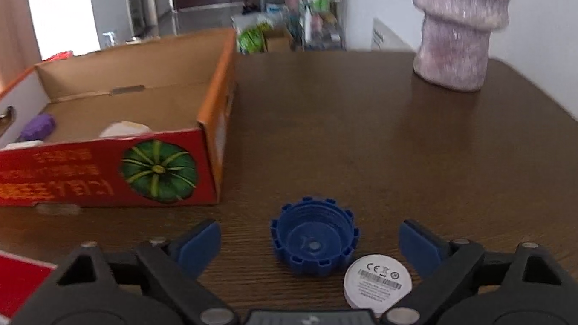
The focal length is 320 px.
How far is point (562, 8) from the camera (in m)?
0.35
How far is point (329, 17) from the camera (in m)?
1.79
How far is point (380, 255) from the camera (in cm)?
18.5
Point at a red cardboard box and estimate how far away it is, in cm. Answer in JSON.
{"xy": [174, 86], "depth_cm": 38.8}
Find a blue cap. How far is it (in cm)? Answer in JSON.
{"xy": [316, 236], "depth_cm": 18.9}
